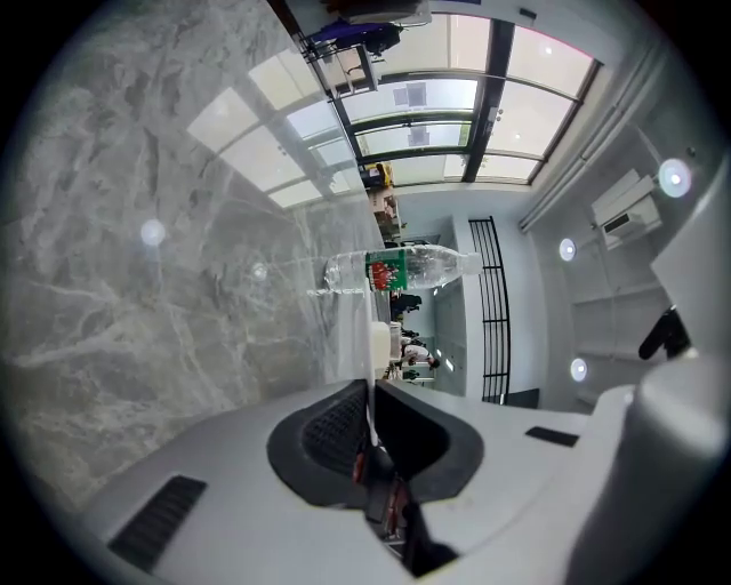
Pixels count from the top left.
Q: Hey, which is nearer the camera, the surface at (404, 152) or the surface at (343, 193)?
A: the surface at (343, 193)
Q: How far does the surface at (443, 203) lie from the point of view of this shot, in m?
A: 4.32 meters
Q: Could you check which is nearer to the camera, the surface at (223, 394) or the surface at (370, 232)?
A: the surface at (223, 394)
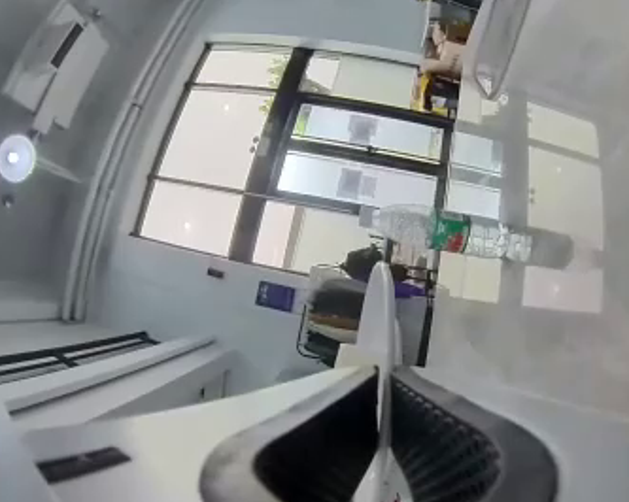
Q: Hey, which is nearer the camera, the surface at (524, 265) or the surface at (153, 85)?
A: the surface at (524, 265)
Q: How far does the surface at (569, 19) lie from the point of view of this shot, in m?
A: 0.21 meters
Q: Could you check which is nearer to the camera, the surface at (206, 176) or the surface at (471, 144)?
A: the surface at (471, 144)
